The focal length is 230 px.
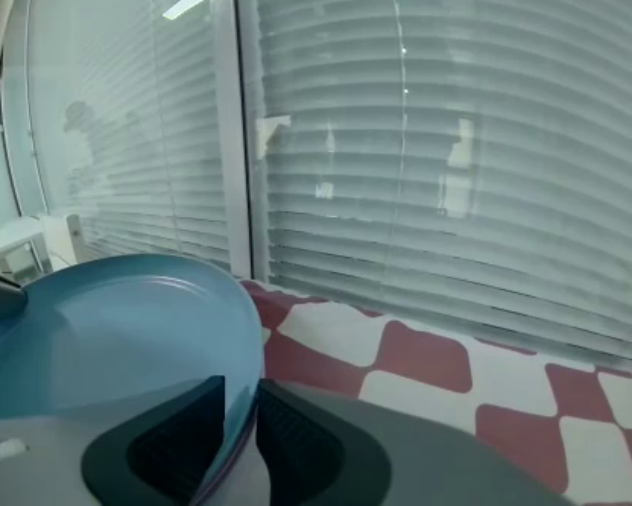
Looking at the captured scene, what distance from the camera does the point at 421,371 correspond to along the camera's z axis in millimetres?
170

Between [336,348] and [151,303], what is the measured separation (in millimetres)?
156

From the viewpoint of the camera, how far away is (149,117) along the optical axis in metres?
0.271

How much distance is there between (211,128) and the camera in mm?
255

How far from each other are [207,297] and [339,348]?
114 mm

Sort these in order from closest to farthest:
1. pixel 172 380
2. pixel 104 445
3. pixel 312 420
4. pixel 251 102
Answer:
pixel 104 445 → pixel 312 420 → pixel 172 380 → pixel 251 102

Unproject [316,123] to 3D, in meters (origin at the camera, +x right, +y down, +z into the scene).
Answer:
(0.006, -0.131, 0.224)

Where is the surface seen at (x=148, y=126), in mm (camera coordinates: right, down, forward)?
(-252, -212, 279)

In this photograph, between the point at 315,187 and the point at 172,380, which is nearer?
the point at 172,380

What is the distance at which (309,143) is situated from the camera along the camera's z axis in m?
0.234

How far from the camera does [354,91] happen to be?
0.203 metres

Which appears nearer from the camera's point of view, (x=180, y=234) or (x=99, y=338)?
(x=99, y=338)

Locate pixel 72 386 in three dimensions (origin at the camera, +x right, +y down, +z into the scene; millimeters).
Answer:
(-162, 93, 85)

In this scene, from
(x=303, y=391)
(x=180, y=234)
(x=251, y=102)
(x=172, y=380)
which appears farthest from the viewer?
(x=180, y=234)

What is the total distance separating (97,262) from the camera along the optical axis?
0.154 meters

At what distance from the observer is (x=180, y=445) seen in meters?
0.052

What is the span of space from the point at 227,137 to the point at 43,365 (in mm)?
282

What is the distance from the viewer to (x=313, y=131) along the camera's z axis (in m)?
0.228

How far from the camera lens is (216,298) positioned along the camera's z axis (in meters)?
0.147

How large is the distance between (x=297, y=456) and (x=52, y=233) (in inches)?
25.44

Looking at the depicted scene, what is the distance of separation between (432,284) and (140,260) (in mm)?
291

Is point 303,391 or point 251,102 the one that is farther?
point 251,102

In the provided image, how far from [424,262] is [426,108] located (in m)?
0.144
